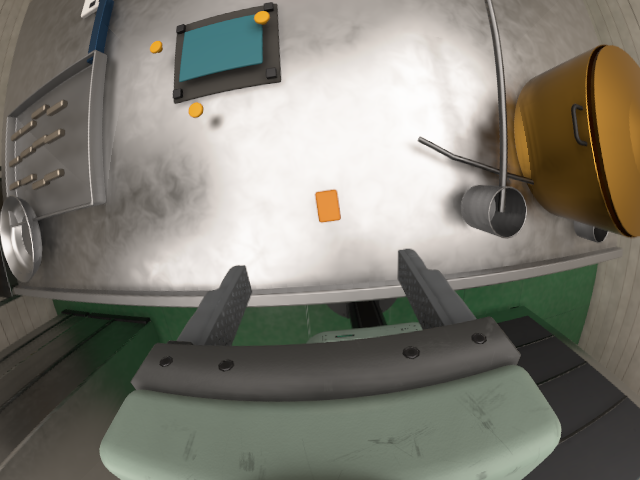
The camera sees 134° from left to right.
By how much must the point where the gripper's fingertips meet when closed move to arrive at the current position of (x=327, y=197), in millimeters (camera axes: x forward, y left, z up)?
(428, -15, 112)

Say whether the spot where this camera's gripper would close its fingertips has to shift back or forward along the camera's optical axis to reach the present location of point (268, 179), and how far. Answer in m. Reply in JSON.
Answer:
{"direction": "forward", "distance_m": 0.440}

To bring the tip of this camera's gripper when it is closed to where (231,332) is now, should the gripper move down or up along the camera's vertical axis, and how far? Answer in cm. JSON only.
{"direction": "down", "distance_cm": 2.5}

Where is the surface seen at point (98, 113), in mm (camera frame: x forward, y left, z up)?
(546, 640, 366)

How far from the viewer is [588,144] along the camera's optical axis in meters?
0.311

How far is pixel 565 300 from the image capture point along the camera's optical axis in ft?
5.092

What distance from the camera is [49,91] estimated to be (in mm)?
530

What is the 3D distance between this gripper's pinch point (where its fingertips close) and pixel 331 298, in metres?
0.467

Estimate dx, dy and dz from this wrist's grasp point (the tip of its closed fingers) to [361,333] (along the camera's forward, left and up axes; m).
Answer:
(0.424, -0.092, -0.191)

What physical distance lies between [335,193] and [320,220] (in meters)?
0.068

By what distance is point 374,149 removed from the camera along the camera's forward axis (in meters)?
0.583

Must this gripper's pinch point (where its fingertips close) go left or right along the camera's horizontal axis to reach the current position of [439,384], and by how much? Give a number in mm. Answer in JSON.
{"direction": "right", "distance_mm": 27}

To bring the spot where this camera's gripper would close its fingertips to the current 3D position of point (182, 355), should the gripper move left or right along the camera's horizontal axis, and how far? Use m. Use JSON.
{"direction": "left", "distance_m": 0.044}

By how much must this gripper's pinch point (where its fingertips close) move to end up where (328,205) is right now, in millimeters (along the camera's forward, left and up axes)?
(431, -17, 95)

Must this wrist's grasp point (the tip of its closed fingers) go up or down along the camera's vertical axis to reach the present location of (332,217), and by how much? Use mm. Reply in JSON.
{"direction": "up", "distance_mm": 69}

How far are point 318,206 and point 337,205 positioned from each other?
0.137ft

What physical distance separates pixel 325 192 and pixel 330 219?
60mm

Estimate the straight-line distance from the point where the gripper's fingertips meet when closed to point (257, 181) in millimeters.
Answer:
489

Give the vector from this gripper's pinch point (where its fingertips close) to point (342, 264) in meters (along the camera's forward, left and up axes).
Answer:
(0.476, -0.051, -0.038)

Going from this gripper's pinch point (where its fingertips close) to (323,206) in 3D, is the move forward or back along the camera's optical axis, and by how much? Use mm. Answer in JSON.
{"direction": "forward", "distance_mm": 432}
